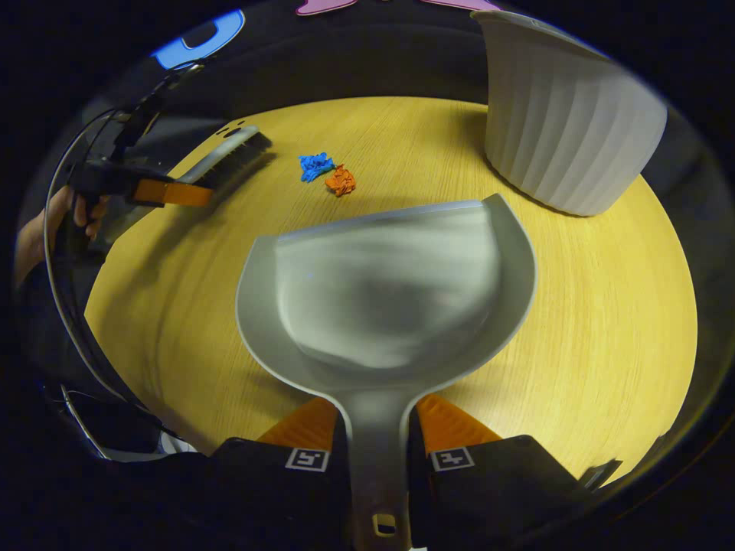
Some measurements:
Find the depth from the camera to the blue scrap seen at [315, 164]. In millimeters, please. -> I'd say 262 mm.
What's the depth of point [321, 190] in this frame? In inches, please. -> 10.3 in from the camera.
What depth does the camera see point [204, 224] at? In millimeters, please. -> Roughly 278 mm.
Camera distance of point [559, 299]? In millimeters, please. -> Around 161 mm.
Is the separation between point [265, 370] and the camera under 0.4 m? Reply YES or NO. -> YES.
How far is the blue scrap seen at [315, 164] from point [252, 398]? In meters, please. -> Approximately 0.287 m.
